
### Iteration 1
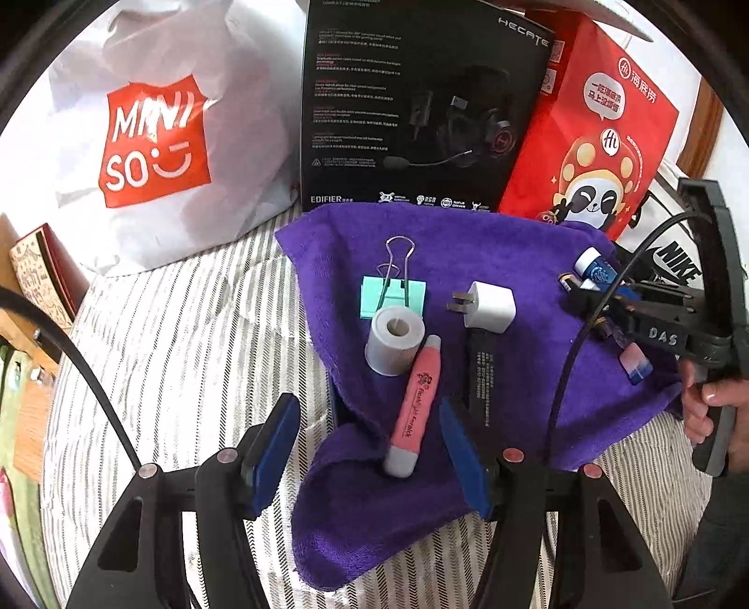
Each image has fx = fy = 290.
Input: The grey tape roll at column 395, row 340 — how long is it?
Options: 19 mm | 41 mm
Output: 41 mm

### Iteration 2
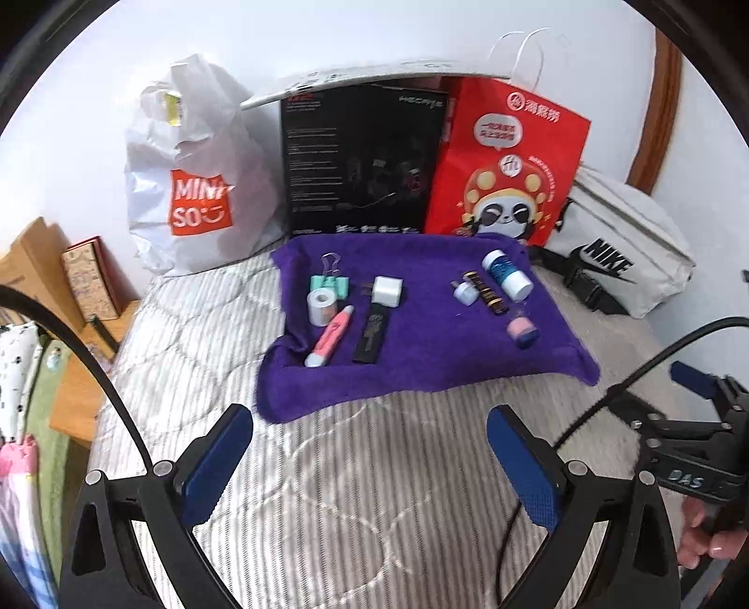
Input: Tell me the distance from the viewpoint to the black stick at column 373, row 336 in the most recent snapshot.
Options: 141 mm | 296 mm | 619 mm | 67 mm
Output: 296 mm
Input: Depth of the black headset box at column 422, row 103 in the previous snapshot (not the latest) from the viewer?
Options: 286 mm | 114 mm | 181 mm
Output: 181 mm
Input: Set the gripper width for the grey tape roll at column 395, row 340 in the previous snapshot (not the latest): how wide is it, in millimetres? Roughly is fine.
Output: 27 mm
